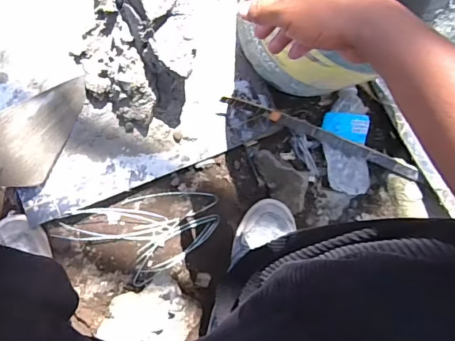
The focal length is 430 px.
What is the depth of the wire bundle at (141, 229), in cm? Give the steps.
Edge pixels: (51, 240), (214, 195)
Actual span ≈ 26.8 cm
Span in pixels = √((214 - 51)² + (240 - 195)²) = 169 px
Depth = focal length × actual span / span in pixels = 430 × 26.8 / 169 = 68.2 cm
